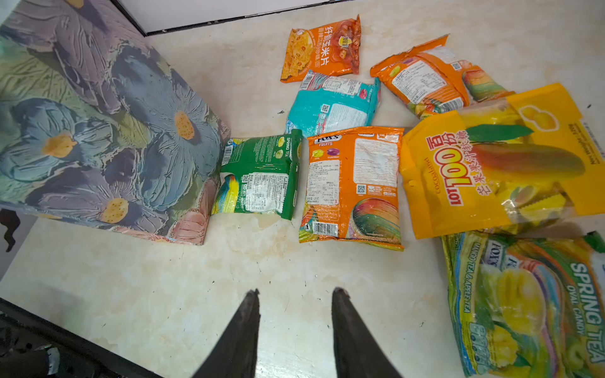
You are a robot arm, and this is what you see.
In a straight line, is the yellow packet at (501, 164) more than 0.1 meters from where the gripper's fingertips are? Yes
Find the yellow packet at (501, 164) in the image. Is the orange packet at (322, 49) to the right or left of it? left
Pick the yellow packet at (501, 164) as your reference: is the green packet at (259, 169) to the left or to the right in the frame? left
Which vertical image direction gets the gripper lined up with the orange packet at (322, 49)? up
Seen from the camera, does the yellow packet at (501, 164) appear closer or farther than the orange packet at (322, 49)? closer
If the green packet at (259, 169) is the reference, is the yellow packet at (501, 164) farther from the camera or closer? closer
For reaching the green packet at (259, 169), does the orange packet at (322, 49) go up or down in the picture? down
